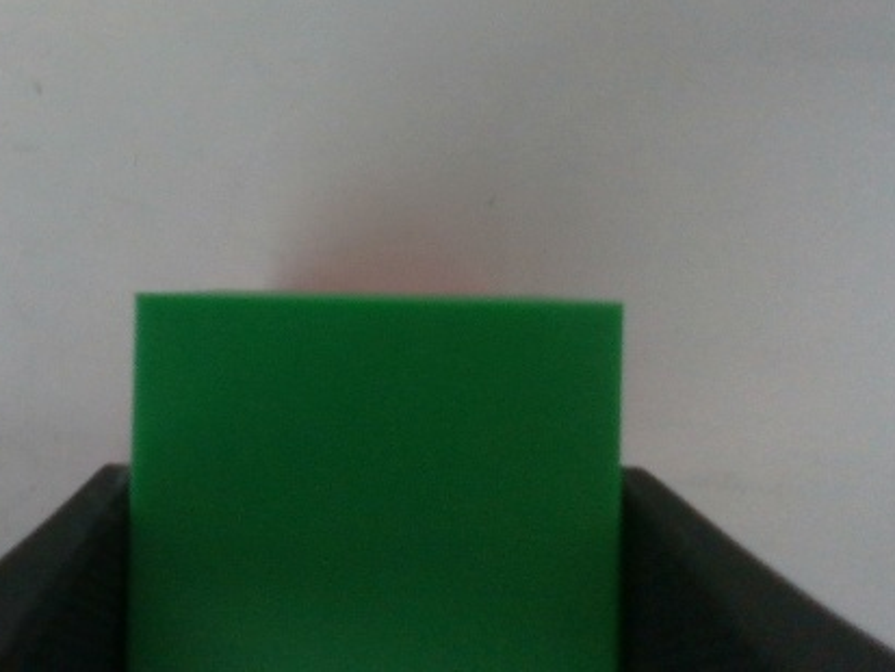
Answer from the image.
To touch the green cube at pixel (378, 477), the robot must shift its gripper 0.0 inches right, 0.6 inches up and 0.4 inches back.
